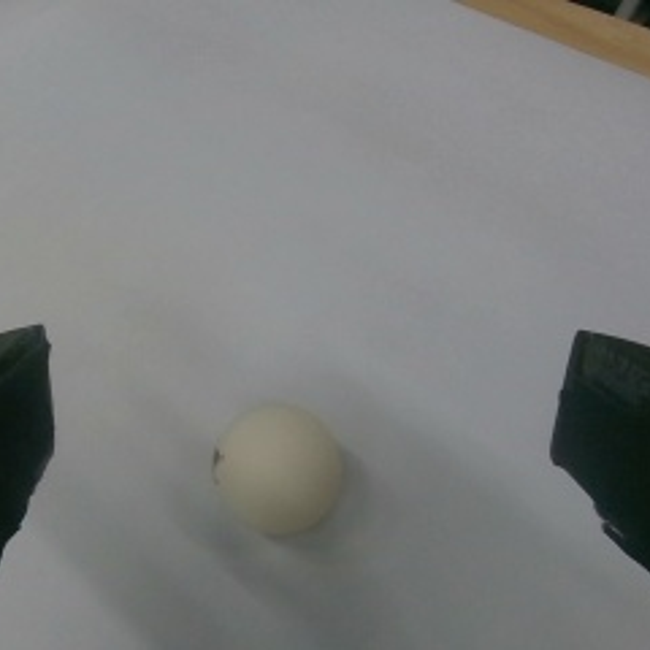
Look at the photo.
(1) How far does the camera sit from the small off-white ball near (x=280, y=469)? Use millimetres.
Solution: It's roughly 170 millimetres from the lens.
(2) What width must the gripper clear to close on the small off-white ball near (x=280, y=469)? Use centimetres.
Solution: That'd be about 3.8 centimetres.
